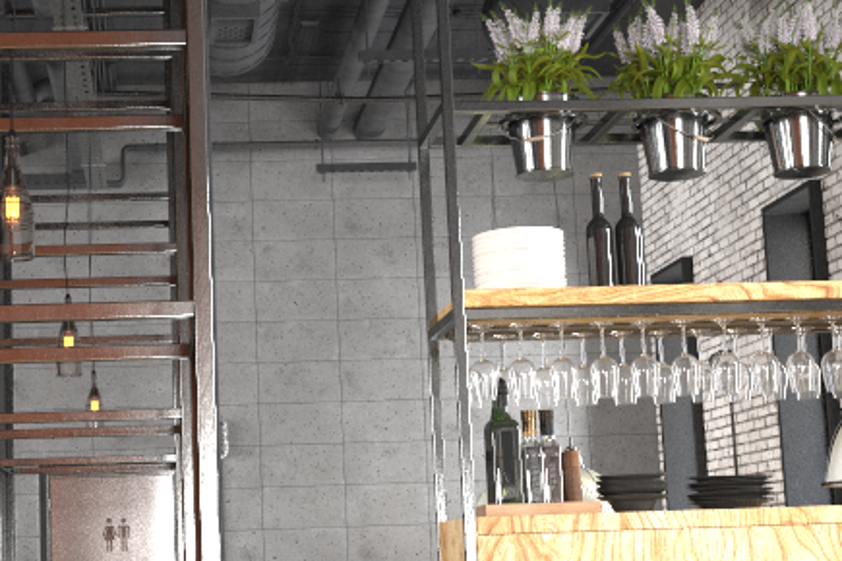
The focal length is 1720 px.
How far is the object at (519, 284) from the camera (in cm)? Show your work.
Opposite edges: (474, 283), (565, 283)
Actual size ≈ 33.5 cm
Size in pixels = 565 - 474 = 91 px
Distance from the camera = focal length · actual size / size in pixels = 1720 · 33.5 / 91 = 633.2 cm
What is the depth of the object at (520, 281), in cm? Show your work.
Opposite edges: (474, 282), (566, 283)
Actual size ≈ 33.9 cm
Size in pixels = √((566 - 474)² + (283 - 282)²) = 92 px
Distance from the camera = focal length · actual size / size in pixels = 1720 · 33.9 / 92 = 633.8 cm
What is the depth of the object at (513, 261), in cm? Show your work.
Opposite edges: (473, 265), (565, 261)
Actual size ≈ 33.6 cm
Size in pixels = √((565 - 473)² + (265 - 261)²) = 92 px
Distance from the camera = focal length · actual size / size in pixels = 1720 · 33.6 / 92 = 628.2 cm
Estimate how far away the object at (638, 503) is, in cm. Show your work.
Opposite edges: (602, 499), (666, 496)
Actual size ≈ 23.0 cm
Size in pixels = √((666 - 602)² + (499 - 496)²) = 64 px
Distance from the camera = focal length · actual size / size in pixels = 1720 · 23.0 / 64 = 618.1 cm
